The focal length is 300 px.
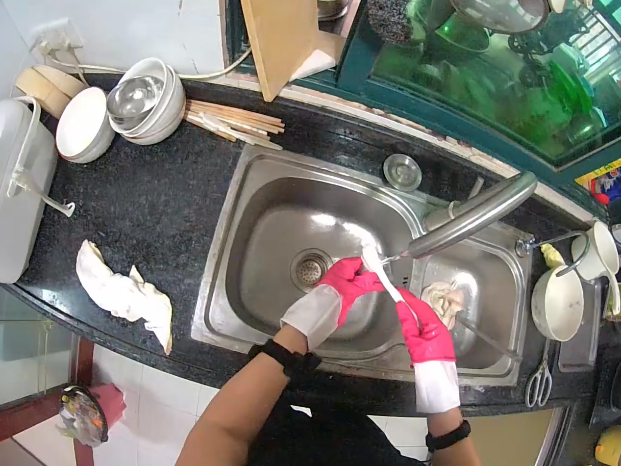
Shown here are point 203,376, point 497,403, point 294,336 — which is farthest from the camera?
point 497,403

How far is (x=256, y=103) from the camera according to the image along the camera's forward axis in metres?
0.556

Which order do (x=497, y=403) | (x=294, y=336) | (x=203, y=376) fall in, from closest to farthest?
(x=294, y=336), (x=203, y=376), (x=497, y=403)

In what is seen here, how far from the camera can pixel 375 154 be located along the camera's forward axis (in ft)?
1.971

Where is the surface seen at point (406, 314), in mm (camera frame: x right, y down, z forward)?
(143, 121, 421)

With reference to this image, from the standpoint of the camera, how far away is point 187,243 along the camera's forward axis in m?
0.513

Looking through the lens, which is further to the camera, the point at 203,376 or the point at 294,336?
the point at 203,376

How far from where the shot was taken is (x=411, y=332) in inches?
16.12

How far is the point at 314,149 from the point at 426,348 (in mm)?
425

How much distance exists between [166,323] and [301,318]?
0.254m

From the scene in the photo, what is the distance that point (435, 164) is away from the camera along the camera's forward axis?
0.588m

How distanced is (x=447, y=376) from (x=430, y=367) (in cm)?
3.3

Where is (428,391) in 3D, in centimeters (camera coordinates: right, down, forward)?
(16.0, 22.2, 35.4)

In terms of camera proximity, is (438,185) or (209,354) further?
(438,185)

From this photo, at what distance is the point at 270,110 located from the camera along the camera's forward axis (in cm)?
56.8

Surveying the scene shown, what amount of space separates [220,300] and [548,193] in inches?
31.22

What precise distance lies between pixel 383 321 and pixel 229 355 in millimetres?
361

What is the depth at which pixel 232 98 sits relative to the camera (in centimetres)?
54.9

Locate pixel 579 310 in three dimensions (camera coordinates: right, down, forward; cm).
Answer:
(69.2, 19.4, 52.7)

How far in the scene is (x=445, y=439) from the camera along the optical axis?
1.077ft

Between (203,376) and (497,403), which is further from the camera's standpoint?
(497,403)

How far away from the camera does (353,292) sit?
1.410 feet

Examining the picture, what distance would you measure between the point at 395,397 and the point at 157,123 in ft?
2.202
